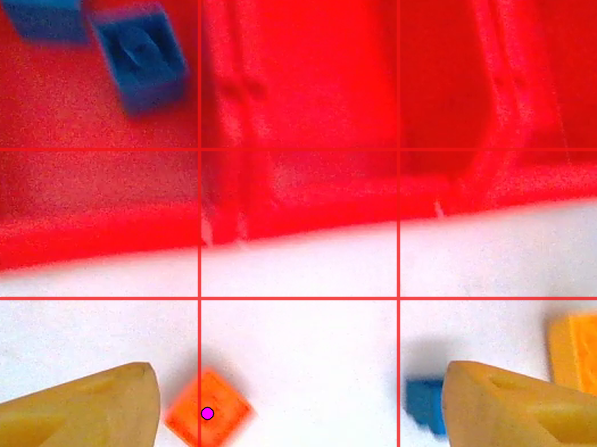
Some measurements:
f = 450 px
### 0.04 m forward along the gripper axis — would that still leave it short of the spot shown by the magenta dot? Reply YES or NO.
YES

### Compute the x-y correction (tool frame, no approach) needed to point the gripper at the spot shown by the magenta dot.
Left 0.043 m; down 0.104 m

